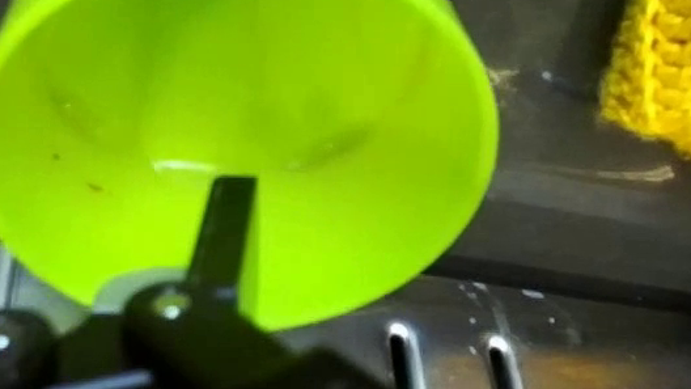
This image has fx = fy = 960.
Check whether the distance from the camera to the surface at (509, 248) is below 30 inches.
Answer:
Yep.
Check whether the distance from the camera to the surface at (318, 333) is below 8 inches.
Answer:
Nope.
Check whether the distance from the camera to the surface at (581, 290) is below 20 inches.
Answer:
Yep.
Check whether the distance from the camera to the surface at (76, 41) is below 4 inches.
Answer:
Nope.
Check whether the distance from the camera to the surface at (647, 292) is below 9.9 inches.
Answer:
Nope.
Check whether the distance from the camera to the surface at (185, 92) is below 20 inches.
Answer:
Yep.
